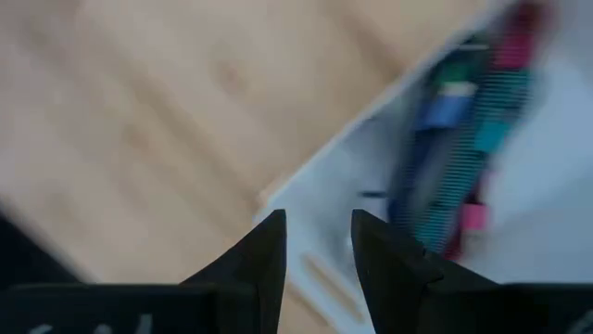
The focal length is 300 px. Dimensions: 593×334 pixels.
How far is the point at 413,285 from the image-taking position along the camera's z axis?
6.4 cm

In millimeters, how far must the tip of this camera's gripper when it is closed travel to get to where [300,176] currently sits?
116

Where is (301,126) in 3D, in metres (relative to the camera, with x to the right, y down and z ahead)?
(0.005, -0.030, 0.214)

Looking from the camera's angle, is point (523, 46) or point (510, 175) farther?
point (510, 175)

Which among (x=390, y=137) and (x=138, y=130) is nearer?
(x=390, y=137)

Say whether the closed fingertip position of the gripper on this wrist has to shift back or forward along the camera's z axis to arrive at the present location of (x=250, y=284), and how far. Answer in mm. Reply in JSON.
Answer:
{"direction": "back", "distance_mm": 53}

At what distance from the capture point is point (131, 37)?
21.9 centimetres

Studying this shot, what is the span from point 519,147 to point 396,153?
7.6 cm

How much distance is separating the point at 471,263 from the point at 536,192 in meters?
0.07

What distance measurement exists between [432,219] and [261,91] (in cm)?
14.2

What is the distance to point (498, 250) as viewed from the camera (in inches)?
8.33

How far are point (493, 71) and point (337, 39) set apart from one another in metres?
0.09

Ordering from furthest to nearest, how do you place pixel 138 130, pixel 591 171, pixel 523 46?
pixel 138 130, pixel 591 171, pixel 523 46

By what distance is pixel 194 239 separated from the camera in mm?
261

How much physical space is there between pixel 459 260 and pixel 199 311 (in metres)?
0.22

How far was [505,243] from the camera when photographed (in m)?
0.21

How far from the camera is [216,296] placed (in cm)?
3.4

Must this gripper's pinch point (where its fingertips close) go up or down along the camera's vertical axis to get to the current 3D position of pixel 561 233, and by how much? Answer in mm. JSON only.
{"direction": "down", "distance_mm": 24}

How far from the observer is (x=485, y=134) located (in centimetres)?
17.3

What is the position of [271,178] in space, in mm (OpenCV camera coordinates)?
(-17, 8, 230)

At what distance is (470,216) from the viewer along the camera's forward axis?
0.20 metres

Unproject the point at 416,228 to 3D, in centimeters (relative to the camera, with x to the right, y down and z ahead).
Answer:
(8.0, 3.9, 19.5)

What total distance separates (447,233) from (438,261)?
0.14 m

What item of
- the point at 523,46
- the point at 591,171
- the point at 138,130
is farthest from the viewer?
the point at 138,130

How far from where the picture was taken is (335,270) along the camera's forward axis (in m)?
0.24

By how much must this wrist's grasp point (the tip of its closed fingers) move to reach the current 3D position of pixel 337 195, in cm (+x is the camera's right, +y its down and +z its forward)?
(2.2, 0.1, 11.4)

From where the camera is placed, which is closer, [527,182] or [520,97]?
[520,97]
